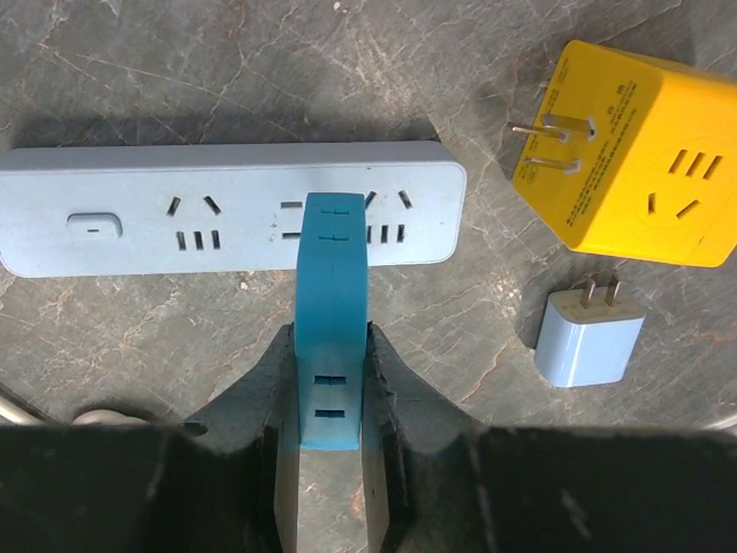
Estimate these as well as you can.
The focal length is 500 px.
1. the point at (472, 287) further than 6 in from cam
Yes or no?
Yes
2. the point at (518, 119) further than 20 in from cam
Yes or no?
No
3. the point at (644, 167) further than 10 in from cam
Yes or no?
No
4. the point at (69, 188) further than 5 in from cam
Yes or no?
Yes
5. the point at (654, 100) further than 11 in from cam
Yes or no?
No
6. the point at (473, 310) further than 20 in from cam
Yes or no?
No
